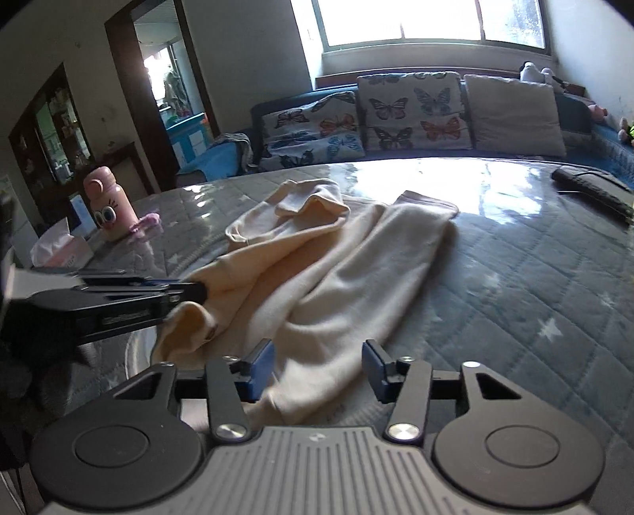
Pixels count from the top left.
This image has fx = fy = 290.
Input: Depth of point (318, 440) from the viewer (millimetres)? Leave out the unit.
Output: 53
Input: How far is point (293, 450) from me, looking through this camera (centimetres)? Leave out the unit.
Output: 5.0
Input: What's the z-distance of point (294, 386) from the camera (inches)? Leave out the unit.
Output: 7.3
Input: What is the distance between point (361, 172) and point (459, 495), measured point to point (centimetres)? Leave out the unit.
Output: 47.6
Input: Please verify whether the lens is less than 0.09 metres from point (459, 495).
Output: Yes.
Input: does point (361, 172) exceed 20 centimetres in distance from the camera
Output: Yes.
